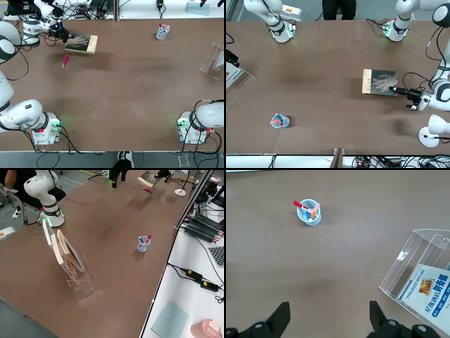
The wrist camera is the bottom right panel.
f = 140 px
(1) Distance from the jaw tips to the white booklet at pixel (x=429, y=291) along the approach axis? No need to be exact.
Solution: 30 centimeters or so.
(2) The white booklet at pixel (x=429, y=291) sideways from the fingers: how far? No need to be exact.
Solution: 32 centimeters right or so.
